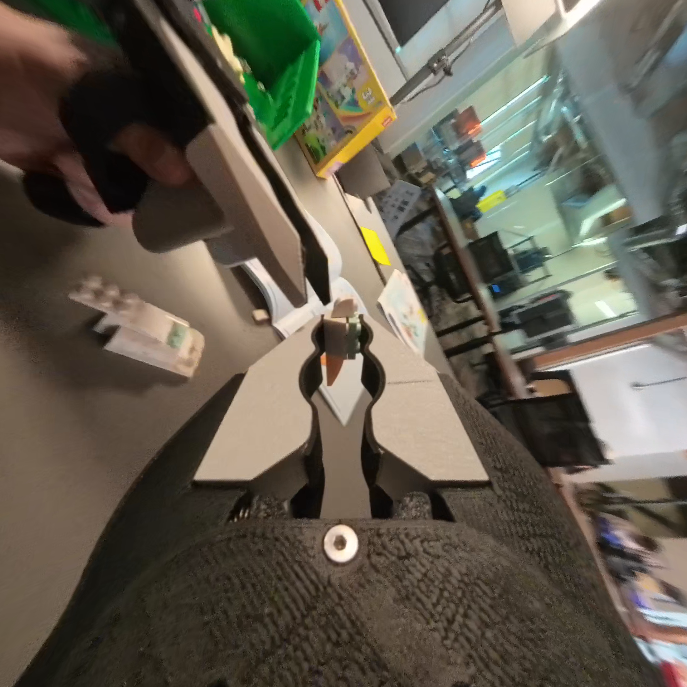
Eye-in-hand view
* **the yellow-edged set box @ (345, 96) distance from lens:** 414 mm
* **measured depth of point (460, 501):** 60 mm
* **est. distance the yellow-edged set box @ (345, 96) to point (631, 91):** 5146 mm
* **point (82, 474) depth:** 135 mm
* **depth at point (631, 91):** 3354 mm
* **point (502, 31) z-depth:** 3789 mm
